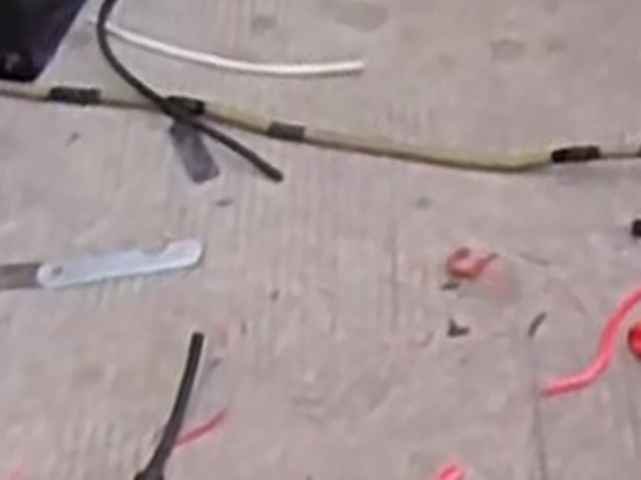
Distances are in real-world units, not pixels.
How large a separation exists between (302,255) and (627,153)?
18.5 centimetres

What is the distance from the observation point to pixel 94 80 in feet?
3.076

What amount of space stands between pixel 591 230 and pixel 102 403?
0.884 feet

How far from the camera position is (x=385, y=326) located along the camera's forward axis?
2.581 ft

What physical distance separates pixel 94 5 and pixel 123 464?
35.5 cm

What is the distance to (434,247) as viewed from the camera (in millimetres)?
828

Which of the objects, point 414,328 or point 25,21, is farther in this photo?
point 25,21

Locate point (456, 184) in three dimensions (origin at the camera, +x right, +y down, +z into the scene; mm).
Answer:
(74, -31, 856)

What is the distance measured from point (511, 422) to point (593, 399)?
0.131 feet

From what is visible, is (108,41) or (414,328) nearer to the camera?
(414,328)

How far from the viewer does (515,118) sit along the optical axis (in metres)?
0.898

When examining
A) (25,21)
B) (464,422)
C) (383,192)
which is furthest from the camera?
(25,21)

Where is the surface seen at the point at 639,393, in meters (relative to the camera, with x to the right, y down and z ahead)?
(0.151, 0.072, 0.747)

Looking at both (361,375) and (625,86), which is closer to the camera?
(361,375)

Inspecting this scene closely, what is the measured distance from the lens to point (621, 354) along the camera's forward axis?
0.761 m

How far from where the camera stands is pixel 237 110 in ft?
2.998

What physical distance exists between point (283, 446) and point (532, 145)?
239 millimetres

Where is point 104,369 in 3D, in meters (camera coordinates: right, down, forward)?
(-0.108, 0.065, 0.785)

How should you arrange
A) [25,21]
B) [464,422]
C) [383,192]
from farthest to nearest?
[25,21], [383,192], [464,422]

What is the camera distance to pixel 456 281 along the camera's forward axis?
0.808 meters

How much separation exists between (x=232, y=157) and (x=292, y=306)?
121 mm

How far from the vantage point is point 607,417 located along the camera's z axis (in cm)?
73.6

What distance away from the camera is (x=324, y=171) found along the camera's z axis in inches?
34.34
